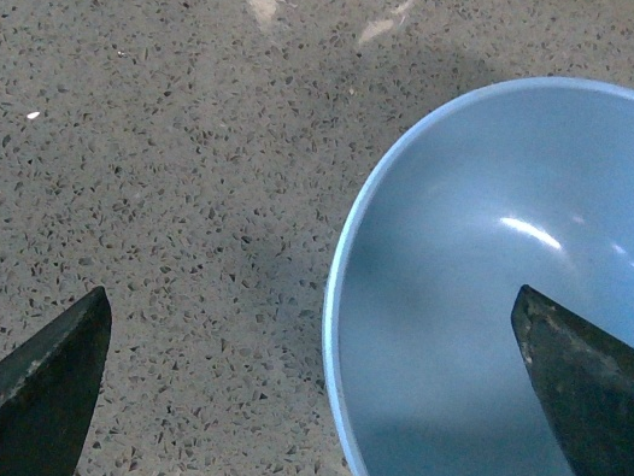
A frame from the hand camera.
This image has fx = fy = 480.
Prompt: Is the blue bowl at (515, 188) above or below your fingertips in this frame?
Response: In the frame, the blue bowl at (515, 188) is above the fingertips.

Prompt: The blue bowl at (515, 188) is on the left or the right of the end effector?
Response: Right, no doubt.

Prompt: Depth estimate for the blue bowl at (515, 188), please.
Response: Estimated at 16.0cm.

